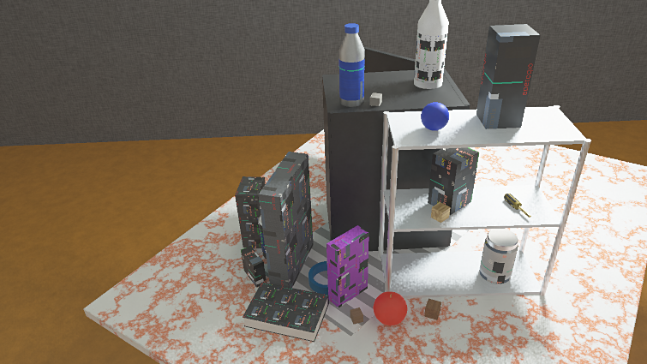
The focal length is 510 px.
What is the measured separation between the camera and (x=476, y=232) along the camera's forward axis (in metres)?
1.42

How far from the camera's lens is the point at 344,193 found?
4.141 feet

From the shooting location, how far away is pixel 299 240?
126.7cm

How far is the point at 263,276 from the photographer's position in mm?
1264

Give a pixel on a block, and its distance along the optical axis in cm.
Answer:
[433,309], 115.2 cm

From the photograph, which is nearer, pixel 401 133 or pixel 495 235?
pixel 401 133

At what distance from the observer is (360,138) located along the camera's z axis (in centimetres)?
117.9

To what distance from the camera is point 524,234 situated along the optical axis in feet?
4.30

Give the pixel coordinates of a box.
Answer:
(253, 265)

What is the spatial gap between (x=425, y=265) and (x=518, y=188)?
29.5 centimetres

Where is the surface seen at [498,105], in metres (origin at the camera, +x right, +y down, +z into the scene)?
(0.346, -0.151, 1.015)

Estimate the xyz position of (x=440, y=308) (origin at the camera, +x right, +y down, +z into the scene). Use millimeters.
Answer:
(268, 292, 1171)

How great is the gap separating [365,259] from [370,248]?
0.17 metres

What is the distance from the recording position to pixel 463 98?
1.18 meters

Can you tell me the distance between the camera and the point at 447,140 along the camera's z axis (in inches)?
39.69

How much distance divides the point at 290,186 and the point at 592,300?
76.0 centimetres

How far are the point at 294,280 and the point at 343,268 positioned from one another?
177 millimetres

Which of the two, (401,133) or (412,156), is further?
(412,156)
